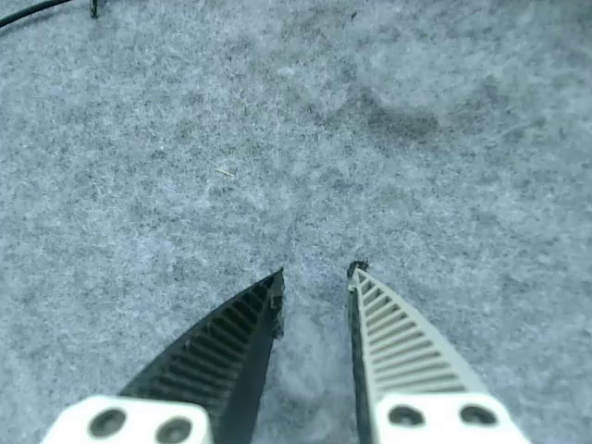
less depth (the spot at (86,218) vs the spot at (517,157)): the spot at (517,157)
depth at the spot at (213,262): 14 cm
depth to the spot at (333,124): 13 cm
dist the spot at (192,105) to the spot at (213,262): 5 cm
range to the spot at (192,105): 14 cm
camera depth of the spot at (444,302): 12 cm
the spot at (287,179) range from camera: 13 cm
